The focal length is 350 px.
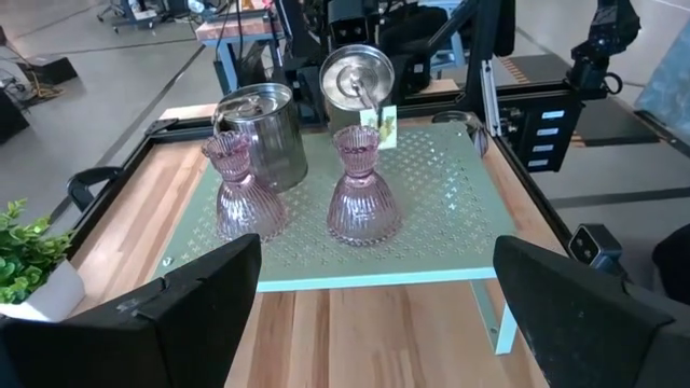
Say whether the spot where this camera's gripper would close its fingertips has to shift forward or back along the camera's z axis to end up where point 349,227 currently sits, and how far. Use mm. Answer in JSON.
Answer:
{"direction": "forward", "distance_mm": 201}

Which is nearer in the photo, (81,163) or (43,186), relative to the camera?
(43,186)

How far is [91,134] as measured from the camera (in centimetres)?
283.6

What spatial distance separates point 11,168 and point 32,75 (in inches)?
63.51

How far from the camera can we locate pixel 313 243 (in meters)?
0.322

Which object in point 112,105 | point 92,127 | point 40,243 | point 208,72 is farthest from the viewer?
point 208,72

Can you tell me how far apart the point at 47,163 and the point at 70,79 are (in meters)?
1.885

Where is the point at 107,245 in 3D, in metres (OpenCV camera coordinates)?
(-0.395, 0.079, 0.567)

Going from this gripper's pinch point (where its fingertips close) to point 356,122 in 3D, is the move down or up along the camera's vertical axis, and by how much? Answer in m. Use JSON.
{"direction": "up", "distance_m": 0.095}

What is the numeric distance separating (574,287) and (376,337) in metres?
0.362

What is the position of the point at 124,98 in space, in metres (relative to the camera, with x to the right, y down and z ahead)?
(-2.162, -0.952, 3.346)

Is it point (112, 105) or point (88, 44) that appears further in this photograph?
point (88, 44)

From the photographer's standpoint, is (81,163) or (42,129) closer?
(81,163)

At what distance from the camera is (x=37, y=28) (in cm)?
470.2

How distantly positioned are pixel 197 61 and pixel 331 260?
422.8 cm

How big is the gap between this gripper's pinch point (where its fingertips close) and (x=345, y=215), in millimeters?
198

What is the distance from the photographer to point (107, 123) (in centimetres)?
296.4

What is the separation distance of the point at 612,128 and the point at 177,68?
13.379 ft

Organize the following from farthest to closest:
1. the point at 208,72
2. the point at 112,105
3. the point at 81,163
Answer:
the point at 208,72
the point at 112,105
the point at 81,163

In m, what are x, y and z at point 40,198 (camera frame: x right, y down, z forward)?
(-1.955, 0.012, 2.195)

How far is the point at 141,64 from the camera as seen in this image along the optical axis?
405.7cm

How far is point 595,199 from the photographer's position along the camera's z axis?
5.756ft

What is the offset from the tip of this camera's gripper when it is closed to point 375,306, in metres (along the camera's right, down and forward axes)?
(0.025, 0.119, 0.329)

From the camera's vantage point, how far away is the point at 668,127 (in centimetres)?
218.3

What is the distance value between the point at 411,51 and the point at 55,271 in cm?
52.3

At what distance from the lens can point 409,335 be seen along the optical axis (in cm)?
40.2

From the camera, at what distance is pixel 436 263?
0.939ft
